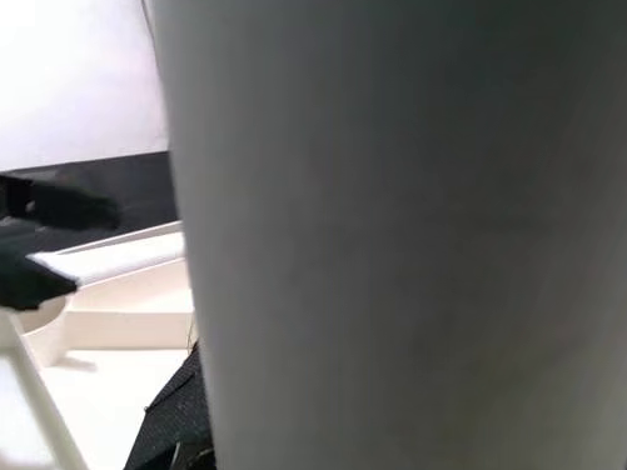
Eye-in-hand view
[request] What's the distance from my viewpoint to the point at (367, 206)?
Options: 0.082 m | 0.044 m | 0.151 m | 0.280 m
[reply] 0.044 m
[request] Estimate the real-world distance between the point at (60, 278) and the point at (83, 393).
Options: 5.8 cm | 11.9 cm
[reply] 11.9 cm
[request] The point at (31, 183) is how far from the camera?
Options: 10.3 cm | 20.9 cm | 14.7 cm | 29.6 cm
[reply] 29.6 cm
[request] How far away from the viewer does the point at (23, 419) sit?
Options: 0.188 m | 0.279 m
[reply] 0.279 m
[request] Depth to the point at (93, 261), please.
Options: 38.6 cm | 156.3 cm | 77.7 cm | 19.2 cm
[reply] 38.6 cm
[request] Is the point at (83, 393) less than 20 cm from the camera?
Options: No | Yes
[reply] No
